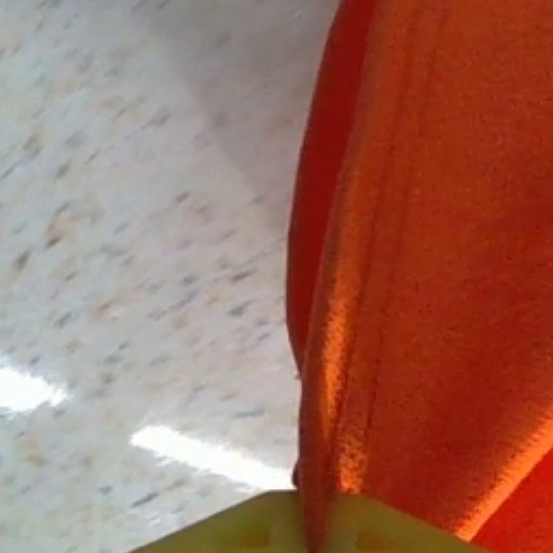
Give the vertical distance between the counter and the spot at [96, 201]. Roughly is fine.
It's 0 centimetres up.

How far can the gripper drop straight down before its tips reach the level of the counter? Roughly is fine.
The tips are 12 centimetres up.

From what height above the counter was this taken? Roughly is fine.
It's 20 centimetres up.

